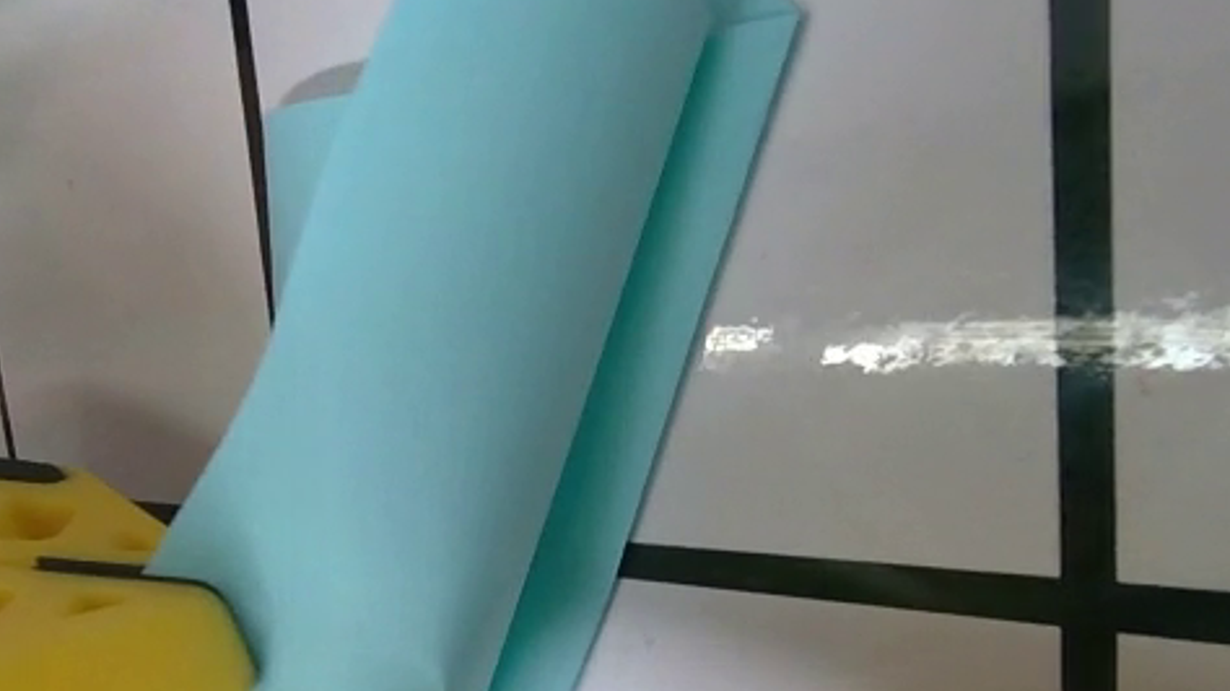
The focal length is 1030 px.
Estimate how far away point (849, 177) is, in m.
0.085
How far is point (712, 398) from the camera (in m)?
0.098
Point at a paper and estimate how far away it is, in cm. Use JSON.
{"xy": [369, 510], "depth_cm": 10.7}
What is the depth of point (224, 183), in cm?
14.5
